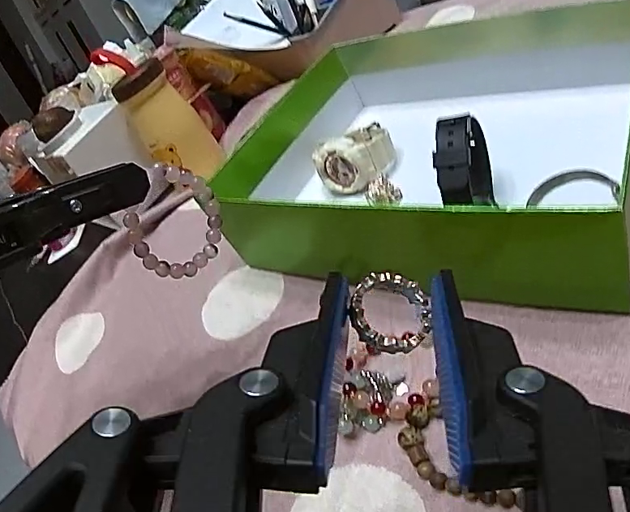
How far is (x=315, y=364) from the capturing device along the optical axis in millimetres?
89

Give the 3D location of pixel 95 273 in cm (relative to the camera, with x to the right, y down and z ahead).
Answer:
(-22.3, 2.6, 47.4)

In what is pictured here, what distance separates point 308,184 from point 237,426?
0.358 metres

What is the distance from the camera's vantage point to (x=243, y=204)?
0.304 metres

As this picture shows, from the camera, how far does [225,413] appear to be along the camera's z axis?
0.249ft

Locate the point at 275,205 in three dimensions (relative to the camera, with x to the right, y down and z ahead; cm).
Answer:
(-2.3, -2.8, 28.5)

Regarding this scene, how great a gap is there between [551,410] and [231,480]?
0.048m

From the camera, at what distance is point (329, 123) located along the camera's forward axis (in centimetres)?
43.3

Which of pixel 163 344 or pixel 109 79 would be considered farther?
pixel 109 79

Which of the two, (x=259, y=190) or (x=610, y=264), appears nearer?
(x=610, y=264)

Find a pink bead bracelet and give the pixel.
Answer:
(182, 221)

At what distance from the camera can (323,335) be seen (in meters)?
0.097

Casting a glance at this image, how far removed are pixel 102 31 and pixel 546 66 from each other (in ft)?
12.466

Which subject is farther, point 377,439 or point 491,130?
point 491,130

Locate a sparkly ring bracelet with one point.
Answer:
(391, 312)

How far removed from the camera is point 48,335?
1.454ft

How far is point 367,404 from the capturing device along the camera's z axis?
238 millimetres

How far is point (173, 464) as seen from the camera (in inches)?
2.84

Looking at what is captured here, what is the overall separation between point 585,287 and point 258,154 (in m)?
0.259
